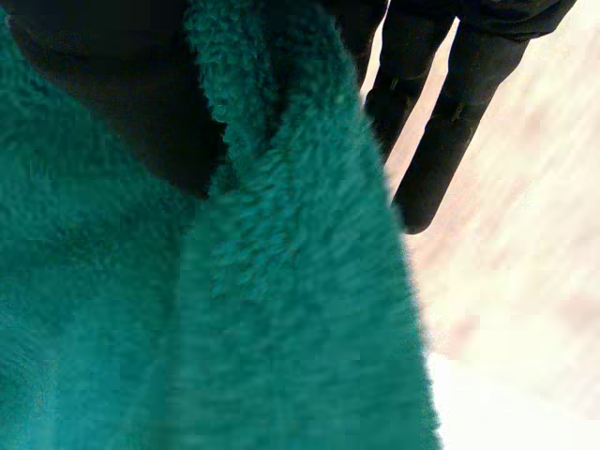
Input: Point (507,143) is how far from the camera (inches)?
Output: 20.9in.
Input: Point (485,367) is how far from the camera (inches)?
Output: 21.8in.
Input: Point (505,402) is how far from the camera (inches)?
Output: 18.2in.
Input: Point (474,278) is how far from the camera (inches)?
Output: 21.9in.
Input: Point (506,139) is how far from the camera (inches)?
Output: 20.9in.
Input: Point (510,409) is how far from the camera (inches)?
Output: 17.6in.
